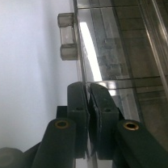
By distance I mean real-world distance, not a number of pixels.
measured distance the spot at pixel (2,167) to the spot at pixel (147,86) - 18 centimetres
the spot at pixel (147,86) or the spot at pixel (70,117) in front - The spot at pixel (70,117)
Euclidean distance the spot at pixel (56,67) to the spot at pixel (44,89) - 3 centimetres
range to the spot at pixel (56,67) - 21 centimetres
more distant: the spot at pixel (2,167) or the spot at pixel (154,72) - The spot at pixel (154,72)
